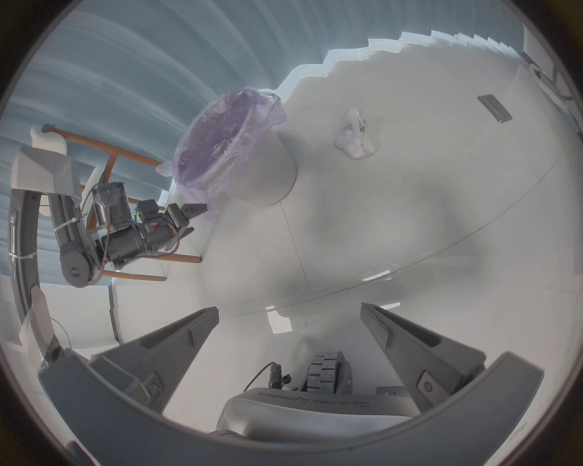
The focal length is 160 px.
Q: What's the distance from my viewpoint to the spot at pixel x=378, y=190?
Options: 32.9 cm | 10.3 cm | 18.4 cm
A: 32.9 cm
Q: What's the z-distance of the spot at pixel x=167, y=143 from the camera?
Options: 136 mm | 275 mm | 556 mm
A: 556 mm
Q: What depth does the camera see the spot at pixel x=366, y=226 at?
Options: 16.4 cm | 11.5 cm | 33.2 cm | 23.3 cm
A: 33.2 cm
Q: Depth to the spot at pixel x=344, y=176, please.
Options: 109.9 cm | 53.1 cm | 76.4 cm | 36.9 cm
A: 36.9 cm
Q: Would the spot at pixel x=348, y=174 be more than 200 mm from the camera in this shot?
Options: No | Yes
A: Yes
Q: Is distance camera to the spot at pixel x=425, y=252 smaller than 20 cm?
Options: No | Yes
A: No
